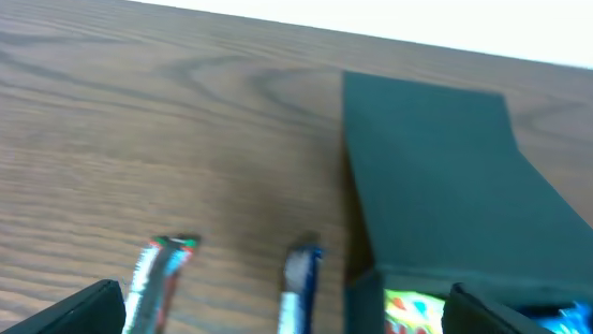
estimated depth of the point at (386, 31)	45.2 cm
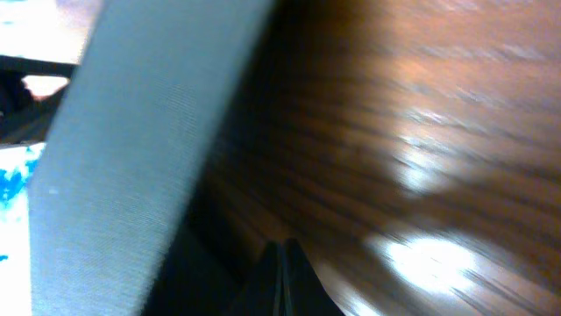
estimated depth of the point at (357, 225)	8.2 cm
